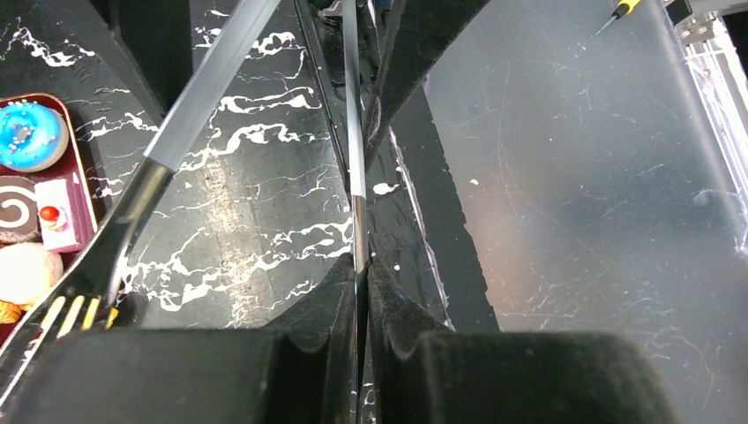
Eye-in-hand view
Q1. The chocolate donut located at (19,224) must be brought in line with the gripper. Does it move left or right in the image?
[A] right
[B] left
A1. A

Q2. Ignoring left and right, is the chocolate donut located at (19,224) up or down from the blue donut located at (34,136) in the picture?
[A] down
[B] up
A2. A

Q3. Select right or left: where are the gripper jaws relative to the blue donut located at (34,136) in the photo?
[A] left
[B] right
A3. B

Q4. Does pushing the gripper 0.41 m ahead make its fingertips undershoot the blue donut located at (34,136)?
[A] Yes
[B] No
A4. B

